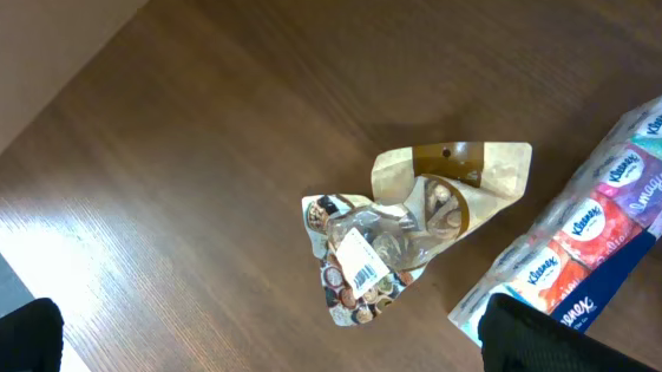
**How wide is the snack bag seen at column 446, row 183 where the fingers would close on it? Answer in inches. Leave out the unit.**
4.1

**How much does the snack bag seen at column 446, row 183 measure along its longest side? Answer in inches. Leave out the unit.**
8.1

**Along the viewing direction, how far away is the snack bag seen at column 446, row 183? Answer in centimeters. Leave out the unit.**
35.0

